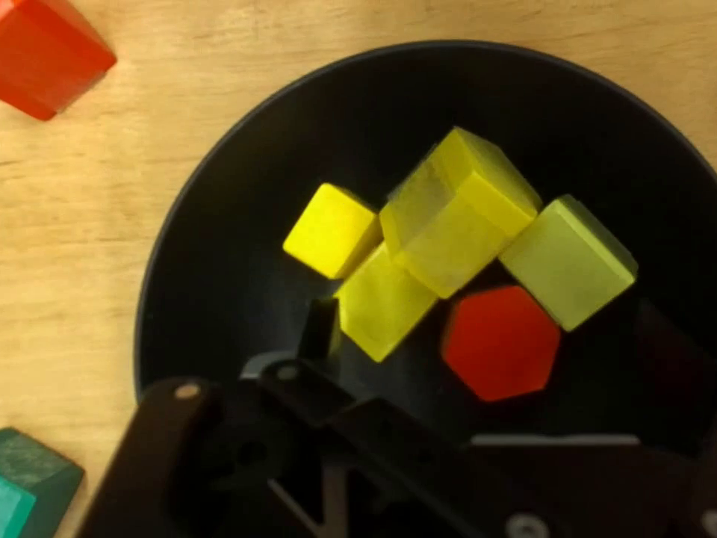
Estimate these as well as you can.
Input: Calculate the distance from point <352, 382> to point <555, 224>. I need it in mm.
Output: 96
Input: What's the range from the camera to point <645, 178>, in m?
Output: 0.161
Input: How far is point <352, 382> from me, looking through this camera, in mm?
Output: 209
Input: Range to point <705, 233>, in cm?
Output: 15.4
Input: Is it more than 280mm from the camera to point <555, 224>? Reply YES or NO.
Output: NO
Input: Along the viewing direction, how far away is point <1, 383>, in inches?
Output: 9.3
